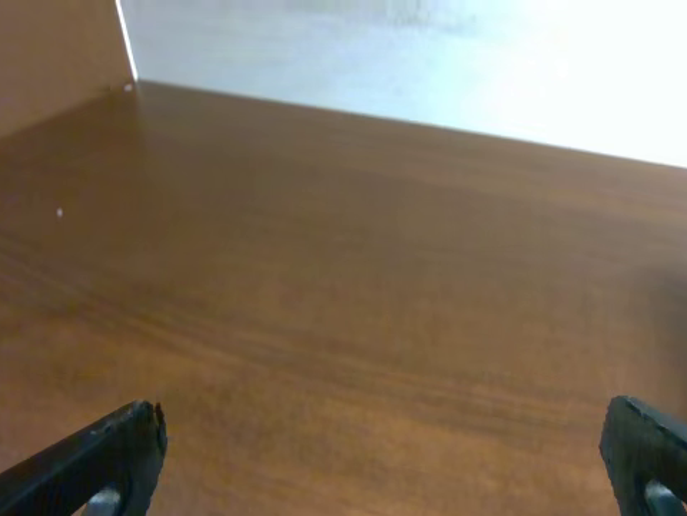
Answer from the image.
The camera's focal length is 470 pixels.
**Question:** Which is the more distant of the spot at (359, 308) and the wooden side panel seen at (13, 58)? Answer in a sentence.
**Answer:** The wooden side panel seen at (13, 58) sits farther back.

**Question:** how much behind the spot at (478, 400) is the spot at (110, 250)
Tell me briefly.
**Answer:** About 11.8 cm.

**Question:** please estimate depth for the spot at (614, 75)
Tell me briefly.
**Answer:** Roughly 49.3 cm from the viewpoint.

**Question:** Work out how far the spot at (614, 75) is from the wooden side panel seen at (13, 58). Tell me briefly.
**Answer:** About 67.4 cm apart.

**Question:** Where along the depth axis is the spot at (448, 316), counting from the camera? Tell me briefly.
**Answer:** 32.9 cm or so.

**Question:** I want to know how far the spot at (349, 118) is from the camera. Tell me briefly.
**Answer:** Estimated at 61.4 cm.

